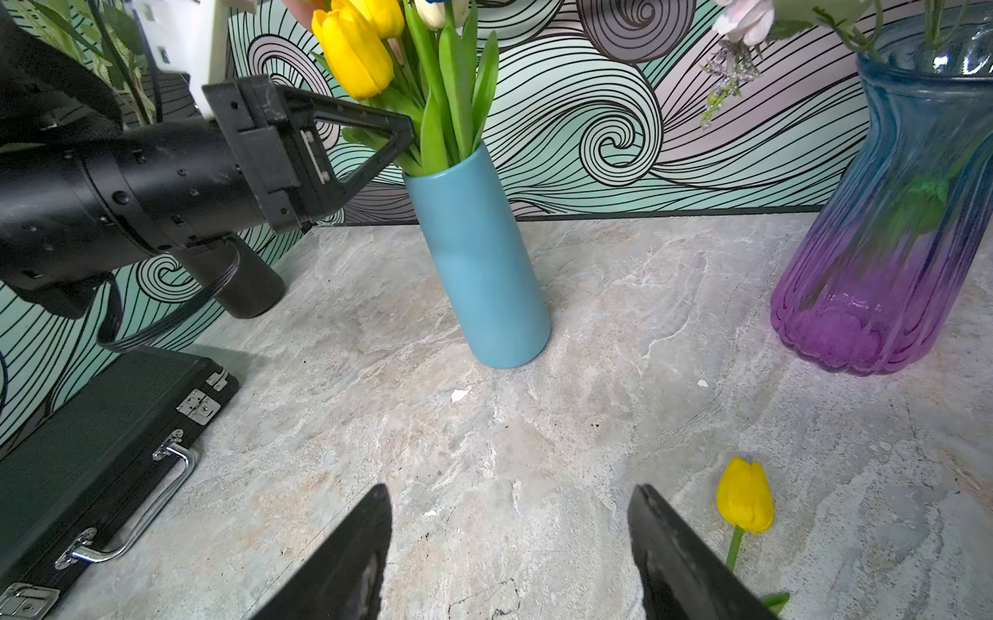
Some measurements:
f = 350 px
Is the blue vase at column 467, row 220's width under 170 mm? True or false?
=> true
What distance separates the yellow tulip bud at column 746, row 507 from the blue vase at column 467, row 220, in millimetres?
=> about 281 mm
